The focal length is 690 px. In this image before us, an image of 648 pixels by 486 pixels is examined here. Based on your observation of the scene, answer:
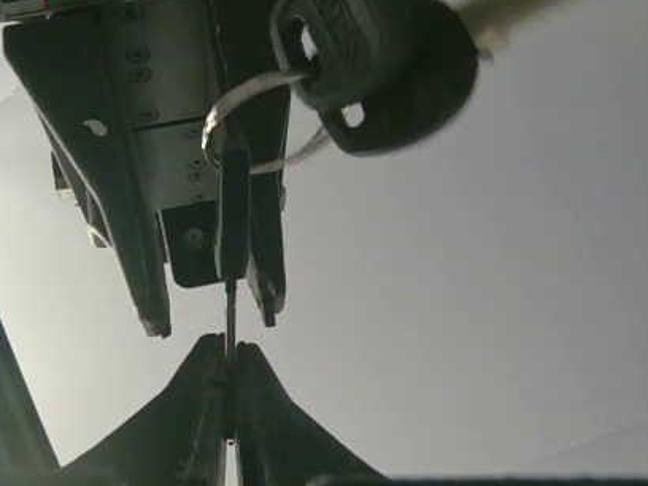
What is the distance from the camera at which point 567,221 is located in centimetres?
75.0

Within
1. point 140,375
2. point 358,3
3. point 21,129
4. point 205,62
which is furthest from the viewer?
point 21,129

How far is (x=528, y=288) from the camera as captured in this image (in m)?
0.754

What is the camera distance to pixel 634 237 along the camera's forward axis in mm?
729

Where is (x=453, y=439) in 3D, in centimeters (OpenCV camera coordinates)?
(13.8, 21.3, 75.9)

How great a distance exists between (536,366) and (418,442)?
150 millimetres

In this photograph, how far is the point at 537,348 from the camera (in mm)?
745

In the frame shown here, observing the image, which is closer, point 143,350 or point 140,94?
point 140,94

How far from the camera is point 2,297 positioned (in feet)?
3.029

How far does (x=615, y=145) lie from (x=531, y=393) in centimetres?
26.9

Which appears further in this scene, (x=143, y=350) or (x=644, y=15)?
(x=143, y=350)

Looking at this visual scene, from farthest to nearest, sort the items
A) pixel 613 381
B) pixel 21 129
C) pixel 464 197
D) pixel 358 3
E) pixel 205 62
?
pixel 21 129
pixel 464 197
pixel 613 381
pixel 205 62
pixel 358 3

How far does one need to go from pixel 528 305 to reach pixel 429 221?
0.138m

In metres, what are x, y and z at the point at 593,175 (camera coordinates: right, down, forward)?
(0.274, -0.068, 0.746)

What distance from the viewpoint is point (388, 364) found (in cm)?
78.7

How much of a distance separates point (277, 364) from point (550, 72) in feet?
1.454

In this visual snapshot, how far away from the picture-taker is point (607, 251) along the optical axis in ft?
2.411

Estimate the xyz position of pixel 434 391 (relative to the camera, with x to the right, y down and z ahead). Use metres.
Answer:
(0.119, 0.164, 0.770)

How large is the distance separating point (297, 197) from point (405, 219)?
133 millimetres

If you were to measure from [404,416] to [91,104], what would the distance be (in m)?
0.660

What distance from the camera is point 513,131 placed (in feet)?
2.542

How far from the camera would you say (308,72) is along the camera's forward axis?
0.568ft

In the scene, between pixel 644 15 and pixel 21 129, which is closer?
pixel 644 15
